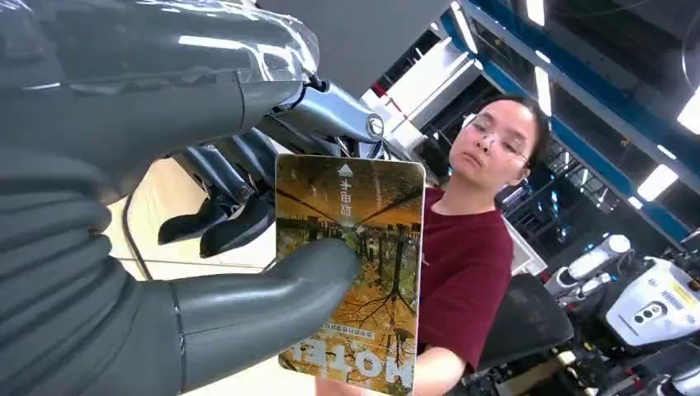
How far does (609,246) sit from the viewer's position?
162.7 cm

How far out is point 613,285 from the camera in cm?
157.7

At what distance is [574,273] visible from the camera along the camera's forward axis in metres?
1.672

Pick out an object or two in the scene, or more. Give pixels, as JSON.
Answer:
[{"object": "card", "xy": [368, 238]}]

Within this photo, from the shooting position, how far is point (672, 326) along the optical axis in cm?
139.3
